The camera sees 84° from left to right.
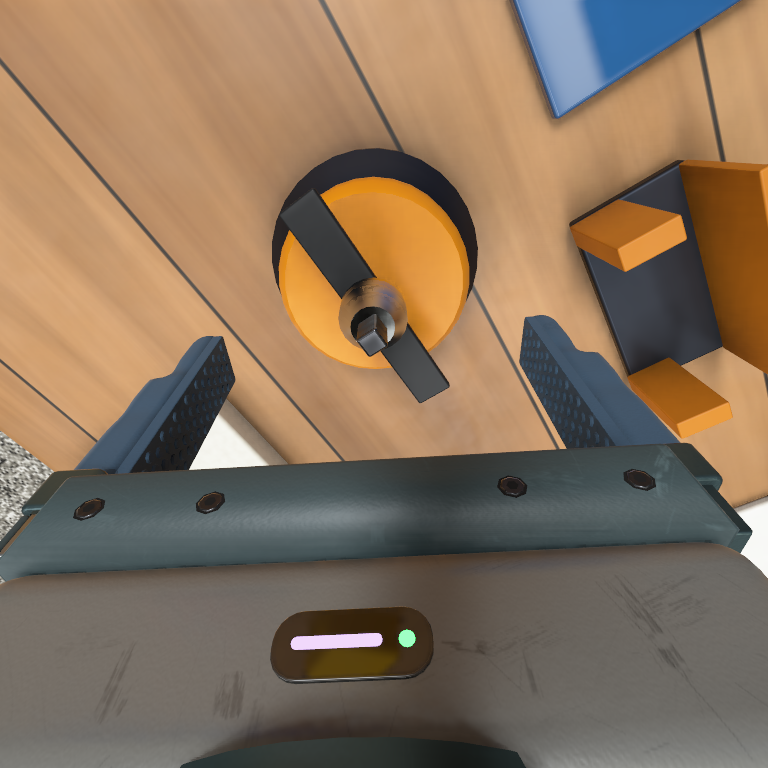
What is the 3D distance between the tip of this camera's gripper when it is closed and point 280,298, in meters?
0.12

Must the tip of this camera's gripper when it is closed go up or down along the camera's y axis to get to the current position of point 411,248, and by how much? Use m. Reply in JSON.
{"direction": "up", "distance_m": 0.045}

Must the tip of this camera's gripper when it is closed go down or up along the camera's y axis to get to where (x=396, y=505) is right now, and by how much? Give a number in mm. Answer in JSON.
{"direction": "down", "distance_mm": 33}

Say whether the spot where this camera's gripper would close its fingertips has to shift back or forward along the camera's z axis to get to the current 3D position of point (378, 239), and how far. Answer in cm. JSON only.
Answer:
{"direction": "forward", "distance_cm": 1.9}

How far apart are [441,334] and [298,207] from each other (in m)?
0.09

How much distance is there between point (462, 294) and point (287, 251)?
0.08 meters

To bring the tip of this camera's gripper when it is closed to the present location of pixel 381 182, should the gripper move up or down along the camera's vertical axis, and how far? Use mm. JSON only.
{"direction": "up", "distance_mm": 70}

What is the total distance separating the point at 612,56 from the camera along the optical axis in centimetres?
19.4

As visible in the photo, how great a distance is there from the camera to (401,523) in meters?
0.07

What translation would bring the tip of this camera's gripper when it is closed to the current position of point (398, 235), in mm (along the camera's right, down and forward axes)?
(10, -50, 18)

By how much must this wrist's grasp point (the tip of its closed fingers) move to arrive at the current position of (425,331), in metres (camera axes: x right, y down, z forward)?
(0.023, -0.012, 0.040)

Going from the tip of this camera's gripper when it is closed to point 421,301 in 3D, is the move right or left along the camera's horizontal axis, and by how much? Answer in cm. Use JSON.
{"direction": "right", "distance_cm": 2.1}

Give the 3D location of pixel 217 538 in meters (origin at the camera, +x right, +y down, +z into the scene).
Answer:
(-0.026, 0.024, 0.066)

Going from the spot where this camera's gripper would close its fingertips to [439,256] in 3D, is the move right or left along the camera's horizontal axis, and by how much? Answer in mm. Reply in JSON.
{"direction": "right", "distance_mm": 28}

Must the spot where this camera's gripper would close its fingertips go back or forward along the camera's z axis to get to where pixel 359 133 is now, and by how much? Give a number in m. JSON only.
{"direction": "forward", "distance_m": 0.052}

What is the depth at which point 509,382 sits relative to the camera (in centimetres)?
28.7

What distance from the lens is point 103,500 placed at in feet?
0.24

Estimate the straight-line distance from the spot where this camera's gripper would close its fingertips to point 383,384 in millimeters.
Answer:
124

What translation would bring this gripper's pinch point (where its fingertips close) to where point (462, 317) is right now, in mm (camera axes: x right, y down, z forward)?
(52, -28, 101)

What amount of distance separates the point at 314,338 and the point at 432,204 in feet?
0.26
